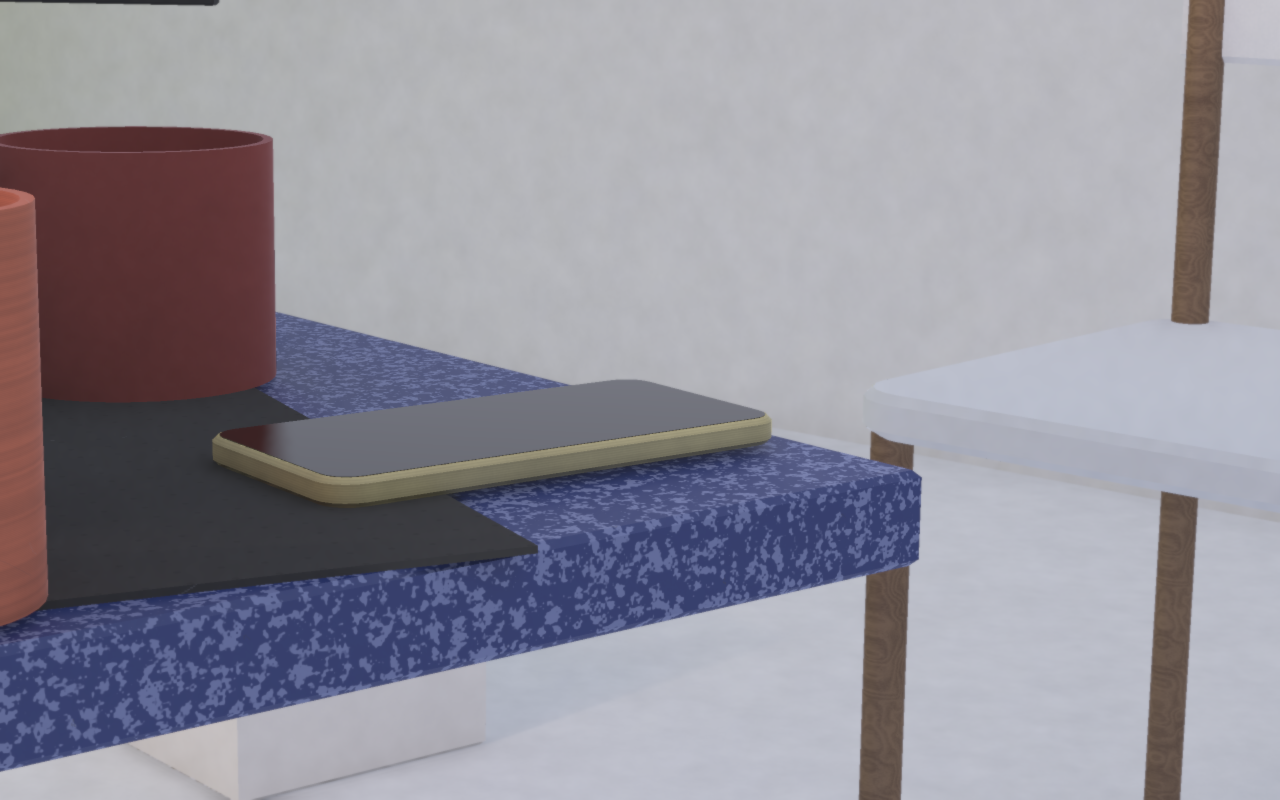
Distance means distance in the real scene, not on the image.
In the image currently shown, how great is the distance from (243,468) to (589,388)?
0.13 meters

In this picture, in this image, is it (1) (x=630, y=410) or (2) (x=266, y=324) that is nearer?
(1) (x=630, y=410)

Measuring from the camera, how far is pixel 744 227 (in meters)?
3.68

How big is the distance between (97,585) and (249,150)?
0.25 meters

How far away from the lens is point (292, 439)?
68.3 centimetres

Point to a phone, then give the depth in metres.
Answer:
[486,441], 0.684 metres

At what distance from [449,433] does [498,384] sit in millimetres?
126

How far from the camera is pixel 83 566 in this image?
58.2cm

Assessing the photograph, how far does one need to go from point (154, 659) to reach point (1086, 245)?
284.6cm

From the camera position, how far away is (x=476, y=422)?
0.71 metres

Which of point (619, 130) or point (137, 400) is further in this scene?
point (619, 130)

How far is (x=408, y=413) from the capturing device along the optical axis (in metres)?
0.72

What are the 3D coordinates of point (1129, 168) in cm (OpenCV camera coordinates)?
(63.7, -30.1, 323.7)

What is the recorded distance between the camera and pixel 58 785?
217.0 cm

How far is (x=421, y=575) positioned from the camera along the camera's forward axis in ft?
1.95

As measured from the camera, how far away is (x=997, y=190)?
3376 mm

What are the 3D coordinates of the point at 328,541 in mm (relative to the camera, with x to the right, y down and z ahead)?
(-76, 35, 608)

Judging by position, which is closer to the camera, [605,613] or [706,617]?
[605,613]
